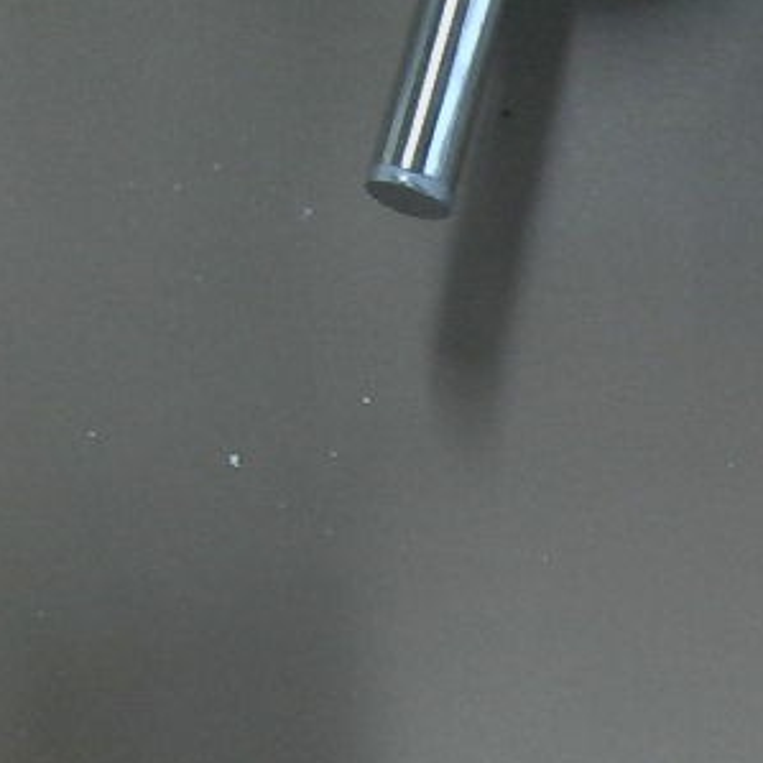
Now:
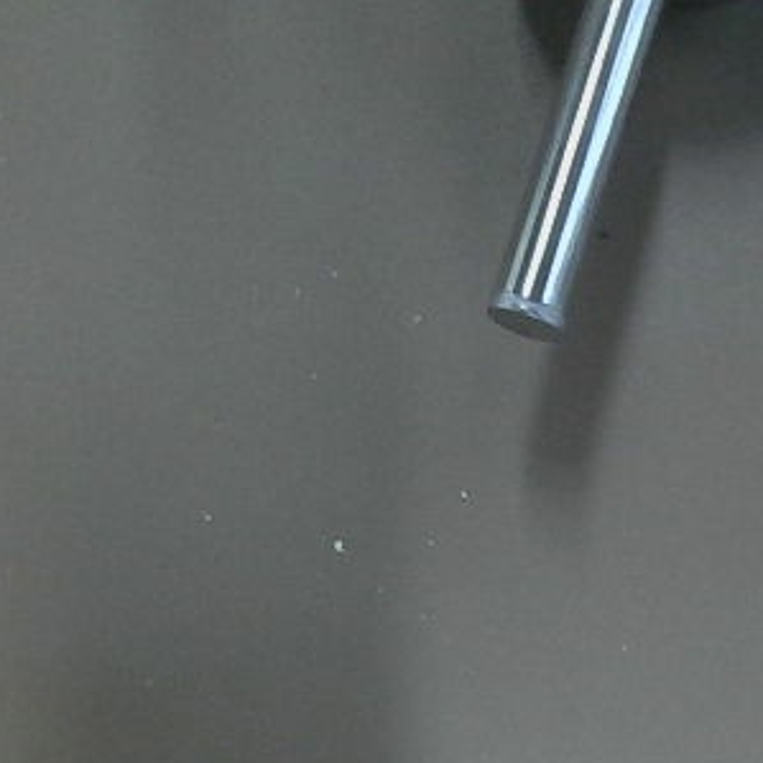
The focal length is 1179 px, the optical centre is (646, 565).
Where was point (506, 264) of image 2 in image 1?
[384, 132]
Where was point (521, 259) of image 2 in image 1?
[400, 125]
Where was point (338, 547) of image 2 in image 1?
[233, 461]
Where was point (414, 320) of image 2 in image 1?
[305, 212]
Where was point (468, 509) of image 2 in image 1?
[372, 415]
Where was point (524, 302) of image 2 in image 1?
[404, 173]
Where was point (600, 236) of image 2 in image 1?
[503, 114]
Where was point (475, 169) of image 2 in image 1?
[364, 45]
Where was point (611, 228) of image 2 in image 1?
[514, 105]
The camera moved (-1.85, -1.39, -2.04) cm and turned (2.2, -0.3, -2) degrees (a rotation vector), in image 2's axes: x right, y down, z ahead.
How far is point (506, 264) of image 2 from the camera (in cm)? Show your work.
In image 1: (384, 132)
Lens distortion: small
Without the rotation = (384, 132) rotated by (-2.2, 0.3, 2) degrees = (408, 175)
Parallax in x = 408 - 506 = -98 px
Pixels from centre = 408 - 646 = -238 px
Depth = (focal length * move right - pixels from centre * move ahead) / parallax = (1179 * (-1.85) - (-238) * (-2.04)) / (-98) = (-2181.15 - 485.52) / (-98) = -2666.67 / (-98) = 27.2 cm
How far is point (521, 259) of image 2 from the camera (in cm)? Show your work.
In image 1: (400, 125)
Lens distortion: small
Without the rotation = (400, 125) rotated by (-2.2, 0.3, 2) degrees = (424, 168)
Parallax in x = 424 - 521 = -97 px
Pixels from centre = 424 - 646 = -222 px
Depth = (focal length * move right - pixels from centre * move ahead) / parallax = (1179 * (-1.85) - (-222) * (-2.04)) / (-97) = (-2181.15 - 452.88) / (-97) = -2634.03 / (-97) = 27.2 cm
